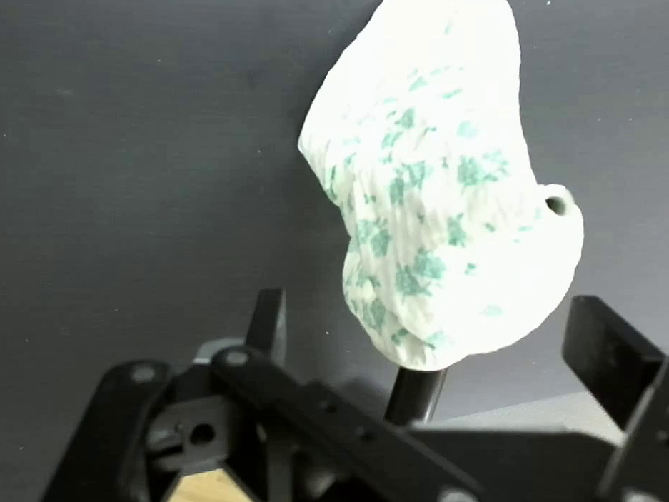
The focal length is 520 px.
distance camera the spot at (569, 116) 14.7in
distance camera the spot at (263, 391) 4.0in
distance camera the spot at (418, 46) 11.6in
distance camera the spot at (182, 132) 14.0in
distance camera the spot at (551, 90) 14.3in
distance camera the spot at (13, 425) 18.2in
